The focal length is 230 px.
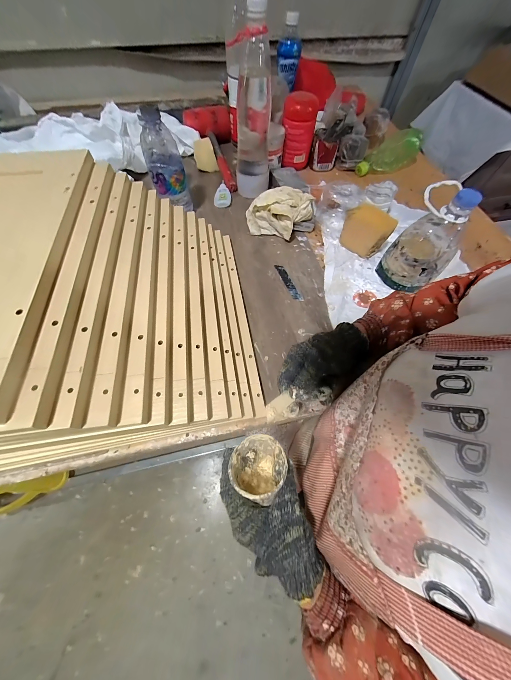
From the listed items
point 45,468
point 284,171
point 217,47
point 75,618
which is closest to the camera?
point 45,468

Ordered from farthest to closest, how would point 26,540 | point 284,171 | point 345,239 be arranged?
point 26,540 → point 284,171 → point 345,239

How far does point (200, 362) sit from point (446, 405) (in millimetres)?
253

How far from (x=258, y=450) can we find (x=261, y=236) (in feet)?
1.451

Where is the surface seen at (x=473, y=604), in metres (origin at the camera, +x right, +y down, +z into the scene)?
(0.118, 0.143, 0.128)

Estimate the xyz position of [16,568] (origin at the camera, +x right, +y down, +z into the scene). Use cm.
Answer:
(-90.4, 86.1, 87.2)

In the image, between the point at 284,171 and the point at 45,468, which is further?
the point at 284,171

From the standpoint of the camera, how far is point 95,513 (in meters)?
0.955

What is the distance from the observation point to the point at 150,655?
2.583 feet

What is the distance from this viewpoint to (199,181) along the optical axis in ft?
2.022

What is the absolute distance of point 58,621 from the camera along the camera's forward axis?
0.804 meters

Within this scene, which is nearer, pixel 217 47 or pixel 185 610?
pixel 217 47

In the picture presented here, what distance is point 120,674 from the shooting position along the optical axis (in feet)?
2.514

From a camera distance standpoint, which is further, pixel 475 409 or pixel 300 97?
pixel 300 97

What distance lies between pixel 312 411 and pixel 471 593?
0.773 ft

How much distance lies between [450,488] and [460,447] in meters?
0.027

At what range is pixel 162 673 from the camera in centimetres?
77.3

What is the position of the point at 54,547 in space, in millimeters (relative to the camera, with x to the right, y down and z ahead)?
(-790, 809, 906)

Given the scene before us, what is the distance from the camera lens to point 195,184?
0.608m

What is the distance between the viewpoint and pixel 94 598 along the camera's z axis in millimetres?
839

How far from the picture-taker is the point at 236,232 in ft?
1.703

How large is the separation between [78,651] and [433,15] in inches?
91.05

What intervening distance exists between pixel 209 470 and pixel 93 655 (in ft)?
2.056
